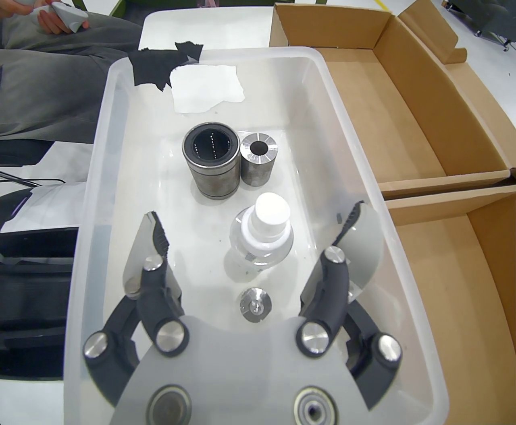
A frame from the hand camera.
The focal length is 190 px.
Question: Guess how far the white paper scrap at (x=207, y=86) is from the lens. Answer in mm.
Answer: 198 mm

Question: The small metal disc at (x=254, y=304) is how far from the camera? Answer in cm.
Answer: 18.1 cm

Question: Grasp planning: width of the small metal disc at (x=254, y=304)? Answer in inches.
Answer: 1.2 in

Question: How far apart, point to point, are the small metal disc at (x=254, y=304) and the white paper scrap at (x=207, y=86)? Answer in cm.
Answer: 22.5 cm

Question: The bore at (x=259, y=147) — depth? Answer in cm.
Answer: 19.9 cm

